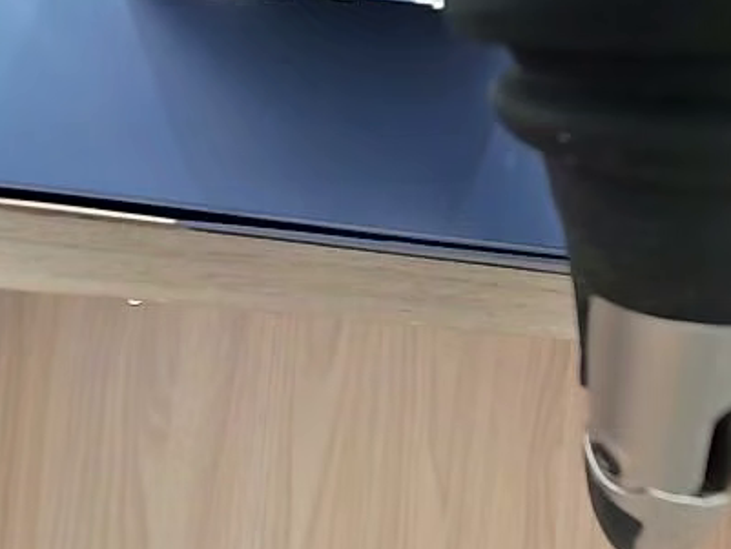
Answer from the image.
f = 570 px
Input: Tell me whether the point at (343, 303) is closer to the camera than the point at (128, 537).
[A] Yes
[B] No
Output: [A] Yes
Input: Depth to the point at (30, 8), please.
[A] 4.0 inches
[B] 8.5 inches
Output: [A] 4.0 inches
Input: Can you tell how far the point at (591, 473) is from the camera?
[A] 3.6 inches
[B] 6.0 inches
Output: [A] 3.6 inches
